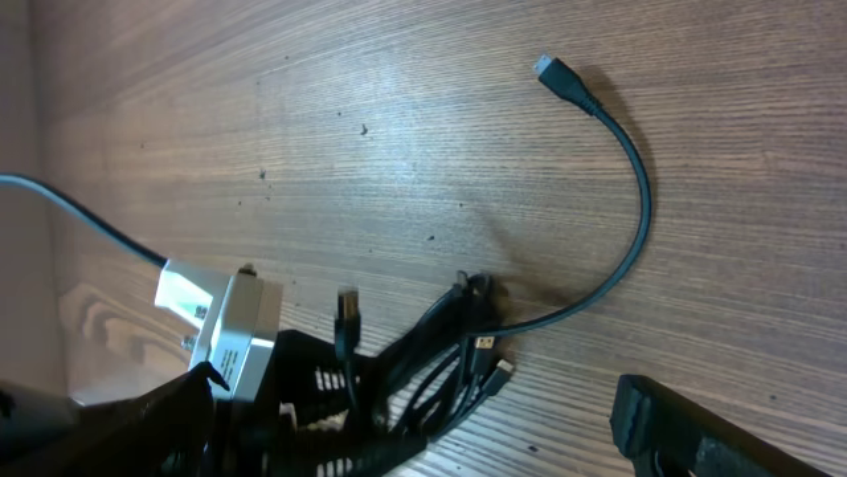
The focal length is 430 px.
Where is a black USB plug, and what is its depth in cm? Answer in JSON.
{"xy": [560, 78], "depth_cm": 25.5}
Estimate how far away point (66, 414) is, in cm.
18.2
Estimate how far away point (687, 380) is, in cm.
24.2
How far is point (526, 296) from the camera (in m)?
0.290
